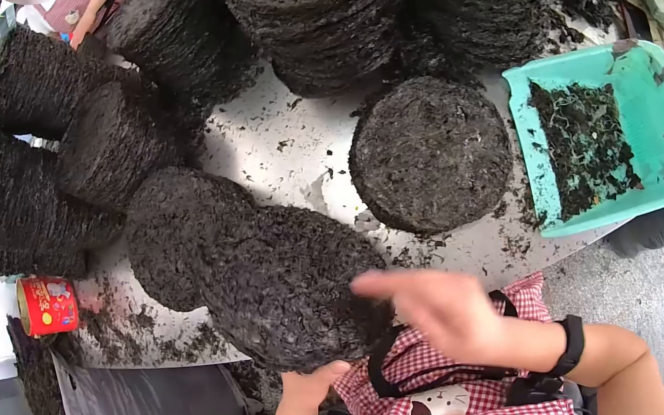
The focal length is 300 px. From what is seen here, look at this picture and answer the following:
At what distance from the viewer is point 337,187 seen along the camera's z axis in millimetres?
430

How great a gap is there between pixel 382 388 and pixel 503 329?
0.216 metres

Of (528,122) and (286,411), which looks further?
(528,122)

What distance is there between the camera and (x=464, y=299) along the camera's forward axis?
21.1 cm

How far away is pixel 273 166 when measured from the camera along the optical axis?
1.502 ft

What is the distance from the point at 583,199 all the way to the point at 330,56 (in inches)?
16.34

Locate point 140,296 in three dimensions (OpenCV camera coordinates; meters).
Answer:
(-0.401, 0.183, 0.518)

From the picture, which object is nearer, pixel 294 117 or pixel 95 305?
pixel 294 117

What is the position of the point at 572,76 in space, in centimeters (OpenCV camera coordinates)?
(36.9, -20.6, 32.8)

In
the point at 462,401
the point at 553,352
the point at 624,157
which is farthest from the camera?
the point at 624,157

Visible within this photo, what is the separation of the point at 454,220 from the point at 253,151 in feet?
1.049

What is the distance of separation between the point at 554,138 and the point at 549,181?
0.066 metres

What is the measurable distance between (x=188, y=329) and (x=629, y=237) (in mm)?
1259

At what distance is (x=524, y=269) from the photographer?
1.165ft

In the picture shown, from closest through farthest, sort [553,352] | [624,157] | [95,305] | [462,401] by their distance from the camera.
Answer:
1. [553,352]
2. [462,401]
3. [624,157]
4. [95,305]

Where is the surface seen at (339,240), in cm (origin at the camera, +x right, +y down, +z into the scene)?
(0.8, 3.7, 34.1)

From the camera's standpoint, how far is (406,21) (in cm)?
37.5

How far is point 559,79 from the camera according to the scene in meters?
0.341

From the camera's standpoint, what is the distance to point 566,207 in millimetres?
335

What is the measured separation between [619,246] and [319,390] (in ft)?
3.854

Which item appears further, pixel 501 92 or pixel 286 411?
pixel 501 92

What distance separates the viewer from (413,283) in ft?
0.730

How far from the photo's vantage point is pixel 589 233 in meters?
0.325
